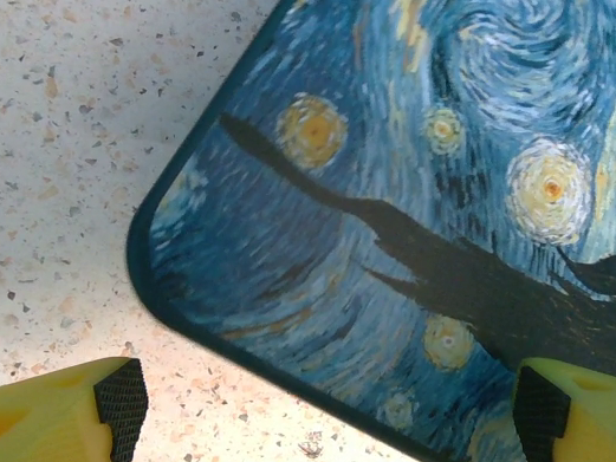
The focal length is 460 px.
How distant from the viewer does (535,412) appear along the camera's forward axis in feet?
0.276

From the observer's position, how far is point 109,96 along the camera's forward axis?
14.1 centimetres

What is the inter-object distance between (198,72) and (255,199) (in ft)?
0.289

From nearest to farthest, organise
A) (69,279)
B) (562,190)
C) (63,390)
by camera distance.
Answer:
(63,390) < (562,190) < (69,279)

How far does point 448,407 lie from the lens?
88mm

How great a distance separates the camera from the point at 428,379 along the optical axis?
8.7cm

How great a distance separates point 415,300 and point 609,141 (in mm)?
61

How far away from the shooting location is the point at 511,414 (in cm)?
9.2

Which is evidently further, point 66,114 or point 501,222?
point 66,114

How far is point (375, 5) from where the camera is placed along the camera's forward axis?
8.7 centimetres

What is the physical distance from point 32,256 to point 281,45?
9.9 cm

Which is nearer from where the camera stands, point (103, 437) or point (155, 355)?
point (103, 437)

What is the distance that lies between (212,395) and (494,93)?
11.8 cm

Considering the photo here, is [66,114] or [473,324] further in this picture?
[66,114]

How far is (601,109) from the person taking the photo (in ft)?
0.333

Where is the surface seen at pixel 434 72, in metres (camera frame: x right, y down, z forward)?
(0.025, -0.032, 0.090)

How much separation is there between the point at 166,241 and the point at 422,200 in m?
0.048

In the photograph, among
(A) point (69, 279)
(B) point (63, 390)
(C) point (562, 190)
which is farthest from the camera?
(A) point (69, 279)

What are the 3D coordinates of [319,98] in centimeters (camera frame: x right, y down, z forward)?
(0.2, -2.4, 8.4)

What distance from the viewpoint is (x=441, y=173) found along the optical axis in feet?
0.294

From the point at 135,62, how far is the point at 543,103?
11.8cm

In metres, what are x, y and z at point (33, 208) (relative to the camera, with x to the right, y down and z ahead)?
(-0.079, -0.007, 0.134)

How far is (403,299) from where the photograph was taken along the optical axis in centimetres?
8.6
